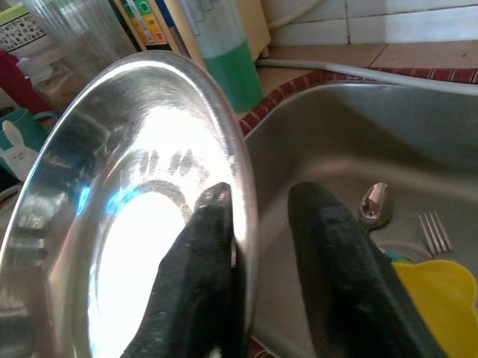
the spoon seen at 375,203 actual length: 59 mm
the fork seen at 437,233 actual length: 52 mm
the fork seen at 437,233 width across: 22 mm
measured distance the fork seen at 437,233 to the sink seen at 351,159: 142 mm
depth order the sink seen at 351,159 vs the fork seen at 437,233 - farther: the sink
